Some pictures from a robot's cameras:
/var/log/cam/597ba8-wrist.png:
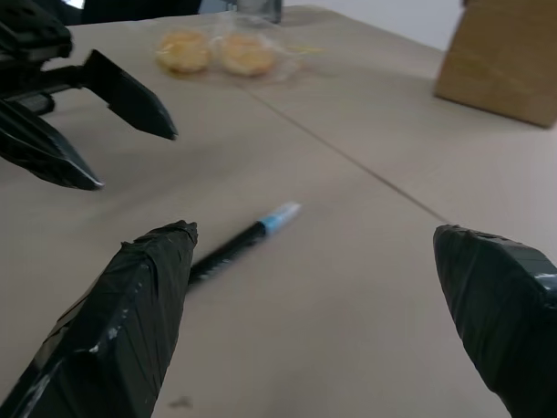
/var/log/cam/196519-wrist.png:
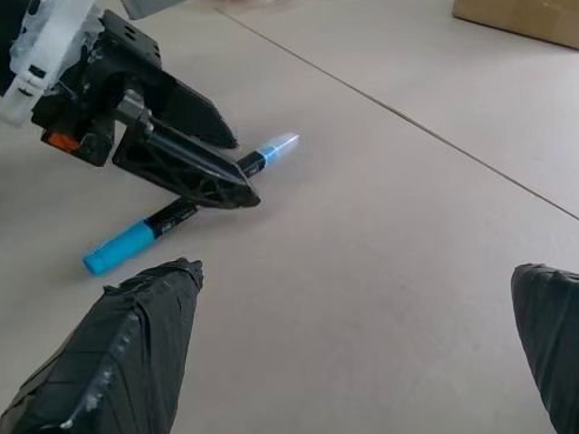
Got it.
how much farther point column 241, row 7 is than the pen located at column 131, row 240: 24 cm
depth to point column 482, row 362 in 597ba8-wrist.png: 8 cm
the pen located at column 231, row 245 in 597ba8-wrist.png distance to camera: 21 cm
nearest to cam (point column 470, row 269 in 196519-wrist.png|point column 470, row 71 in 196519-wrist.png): point column 470, row 269 in 196519-wrist.png
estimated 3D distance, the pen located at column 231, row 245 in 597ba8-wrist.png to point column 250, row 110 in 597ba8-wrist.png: 21 cm
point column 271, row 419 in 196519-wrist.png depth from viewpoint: 17 cm
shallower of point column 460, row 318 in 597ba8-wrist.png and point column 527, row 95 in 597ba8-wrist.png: point column 460, row 318 in 597ba8-wrist.png
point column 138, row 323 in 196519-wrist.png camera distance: 7 cm
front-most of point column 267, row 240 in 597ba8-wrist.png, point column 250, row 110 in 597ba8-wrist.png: point column 267, row 240 in 597ba8-wrist.png
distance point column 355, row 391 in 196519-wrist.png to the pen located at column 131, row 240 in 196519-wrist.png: 12 cm
